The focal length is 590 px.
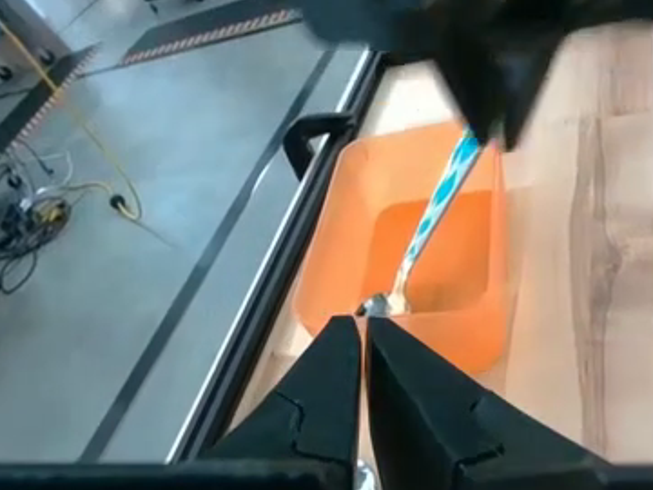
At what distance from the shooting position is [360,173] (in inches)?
19.51

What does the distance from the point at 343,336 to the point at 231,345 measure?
14.49 inches

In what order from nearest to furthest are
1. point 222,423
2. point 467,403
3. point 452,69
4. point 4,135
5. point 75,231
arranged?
1. point 467,403
2. point 452,69
3. point 222,423
4. point 75,231
5. point 4,135

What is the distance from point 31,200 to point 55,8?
308.2cm

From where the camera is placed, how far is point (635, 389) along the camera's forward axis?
326 mm

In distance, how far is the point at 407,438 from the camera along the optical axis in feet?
0.248

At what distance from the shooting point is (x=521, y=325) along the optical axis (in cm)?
38.2

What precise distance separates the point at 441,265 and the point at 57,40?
510.6cm

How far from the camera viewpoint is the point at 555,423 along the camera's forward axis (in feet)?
1.082

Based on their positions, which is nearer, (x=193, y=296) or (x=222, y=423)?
(x=222, y=423)

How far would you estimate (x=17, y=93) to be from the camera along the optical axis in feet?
13.742

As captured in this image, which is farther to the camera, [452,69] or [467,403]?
[452,69]

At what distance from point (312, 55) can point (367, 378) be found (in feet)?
9.844

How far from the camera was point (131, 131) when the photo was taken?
316.0 centimetres

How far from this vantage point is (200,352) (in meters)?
1.764

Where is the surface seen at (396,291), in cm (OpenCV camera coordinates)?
(4.9, 3.3, 41.8)

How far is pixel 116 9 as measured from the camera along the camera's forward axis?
499.6 centimetres

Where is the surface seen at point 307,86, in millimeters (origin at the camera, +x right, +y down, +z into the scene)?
(-90, -735, 2717)

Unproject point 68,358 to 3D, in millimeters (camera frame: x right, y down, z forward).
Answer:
(-891, 391, 1995)

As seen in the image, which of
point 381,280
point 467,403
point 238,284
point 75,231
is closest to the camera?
point 467,403

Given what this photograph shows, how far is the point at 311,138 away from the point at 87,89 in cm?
381.1

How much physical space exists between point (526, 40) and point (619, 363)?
0.219 m

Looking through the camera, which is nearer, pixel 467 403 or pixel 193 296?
pixel 467 403
